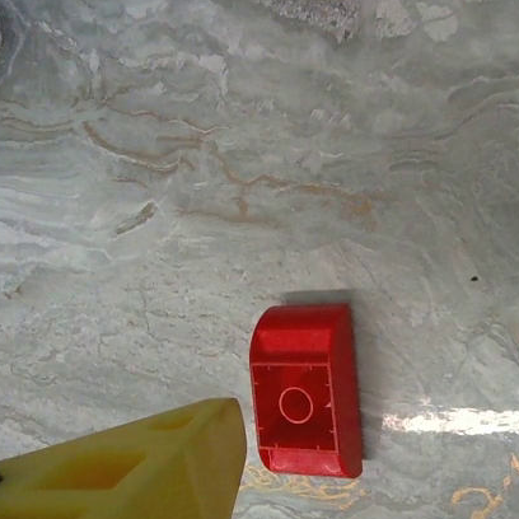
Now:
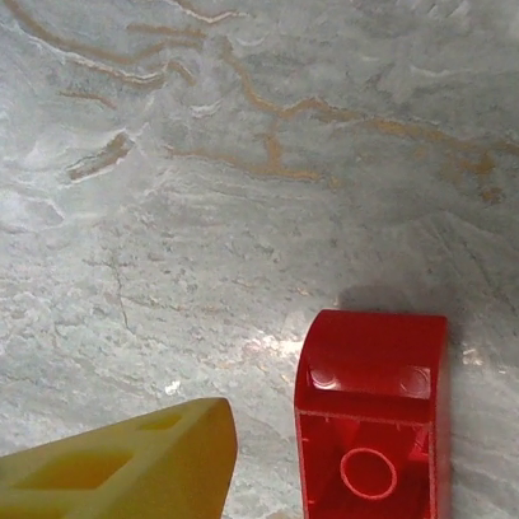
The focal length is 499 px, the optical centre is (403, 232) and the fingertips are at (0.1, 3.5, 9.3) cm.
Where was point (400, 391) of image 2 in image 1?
[314, 348]
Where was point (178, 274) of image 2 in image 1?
[183, 292]
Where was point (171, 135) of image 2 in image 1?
[180, 201]
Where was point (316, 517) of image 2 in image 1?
[264, 439]
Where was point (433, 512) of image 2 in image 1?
[335, 425]
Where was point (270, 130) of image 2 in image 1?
[240, 195]
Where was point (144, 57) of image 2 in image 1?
[165, 155]
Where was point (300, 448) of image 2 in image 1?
[253, 390]
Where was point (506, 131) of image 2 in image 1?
[376, 186]
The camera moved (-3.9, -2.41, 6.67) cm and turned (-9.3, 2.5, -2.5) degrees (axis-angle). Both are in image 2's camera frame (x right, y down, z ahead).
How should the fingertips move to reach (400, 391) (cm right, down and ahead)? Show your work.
Same point in image 1: (314, 348)
Lens distortion: small
Corrected for the turn = (314, 348) rotated by (9.3, -2.5, 2.5) degrees = (290, 261)
Disparity in y = 261 − 391 = -130 px
Pixels from centre = 261 − 232 = 29 px
Depth = (focal length × move down − pixels from centre × move ahead) / disparity = (499 × (-2.41) − 29 × 6.67) / (-130) = (-1202.59 − 193.43) / (-130) = -1396.02 / (-130) = 10.7 cm
Right of the camera = (x − centre x) × depth / focal length = (400 − 403) × 10.7 / 499 = -0.1 cm
Down from the camera = (y − centre y) × depth / focal length = (391 − 232) × 10.7 / 499 = 3.4 cm
From the fingertips = (right, down, depth) − fingertips = (-0.1, 3.4, 10.7) − (0.1, 3.5, 9.3) = (-0.2, -0.1, 1.4) cm
Between the fingers? maybe
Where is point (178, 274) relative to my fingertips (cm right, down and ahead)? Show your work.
Same point in image 1: (183, 292)
Lens distortion: small
Corrected for the turn = (183, 292) rotated by (9.3, -2.5, 2.5) degrees = (157, 201)
Disparity in y = 201 − 274 = -73 px
Pixels from centre = 201 − 232 = -31 px
Depth = (focal length × move down − pixels from centre × move ahead) / disparity = (499 × (-2.41) − (-31) × 6.67) / (-73) = (-1202.59 − (-206.77)) / (-73) = -995.82 / (-73) = 13.6 cm
Right of the camera = (x − centre x) × depth / focal length = (178 − 403) × 13.6 / 499 = -6.1 cm
Down from the camera = (y − centre y) × depth / focal length = (274 − 232) × 13.6 / 499 = 1.1 cm
From the fingertips = (right, down, depth) − fingertips = (-6.1, 1.1, 13.6) − (0.1, 3.5, 9.3) = (-6.2, -2.4, 4.3) cm
Between the fingers? no
